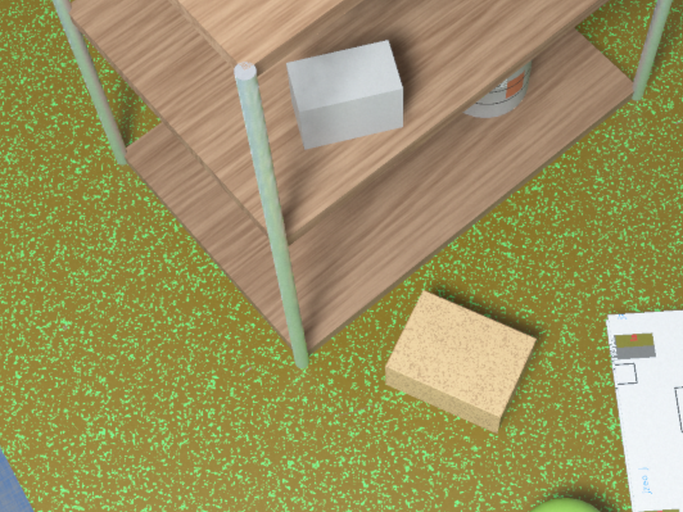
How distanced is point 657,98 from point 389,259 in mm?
244

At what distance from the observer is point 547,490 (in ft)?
3.058

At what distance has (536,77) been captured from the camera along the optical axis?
1047 millimetres

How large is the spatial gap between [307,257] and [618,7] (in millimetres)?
320

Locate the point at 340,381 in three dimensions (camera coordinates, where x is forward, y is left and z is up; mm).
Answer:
(969, 0, -87)

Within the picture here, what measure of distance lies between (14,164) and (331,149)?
1.078 feet

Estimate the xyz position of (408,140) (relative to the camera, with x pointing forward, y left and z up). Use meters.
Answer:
(0.818, -0.039, 0.067)

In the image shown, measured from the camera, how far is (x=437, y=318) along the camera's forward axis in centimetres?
94.3

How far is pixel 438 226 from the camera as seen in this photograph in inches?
39.41

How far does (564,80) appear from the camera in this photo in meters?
1.045

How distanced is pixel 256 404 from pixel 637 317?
0.886ft

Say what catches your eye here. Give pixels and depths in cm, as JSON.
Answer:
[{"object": "box", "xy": [460, 361], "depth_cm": 93.0}, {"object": "block", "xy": [345, 94], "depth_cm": 78.1}]

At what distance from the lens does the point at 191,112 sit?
831 millimetres

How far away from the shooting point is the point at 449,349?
93.4 cm

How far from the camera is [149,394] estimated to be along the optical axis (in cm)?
97.1
